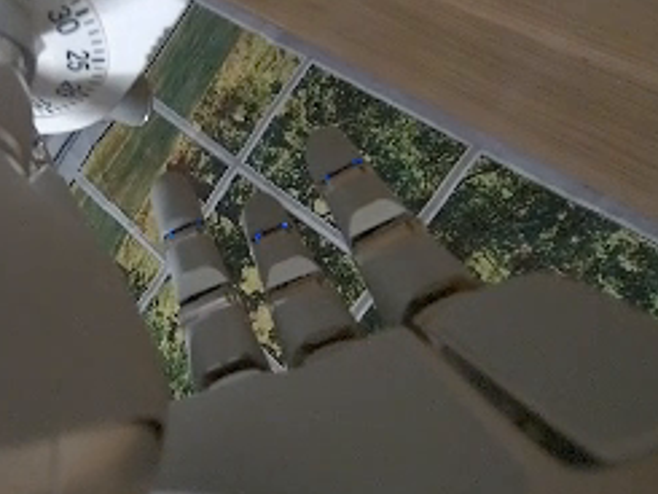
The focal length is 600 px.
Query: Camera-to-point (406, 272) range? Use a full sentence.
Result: The distance between the lens and point (406, 272) is 0.116 meters.
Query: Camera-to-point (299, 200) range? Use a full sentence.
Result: The distance between the lens and point (299, 200) is 0.621 meters.
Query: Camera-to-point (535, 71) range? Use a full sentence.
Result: The distance between the lens and point (535, 71) is 0.445 meters.
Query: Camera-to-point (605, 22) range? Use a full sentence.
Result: The distance between the lens and point (605, 22) is 0.365 meters.
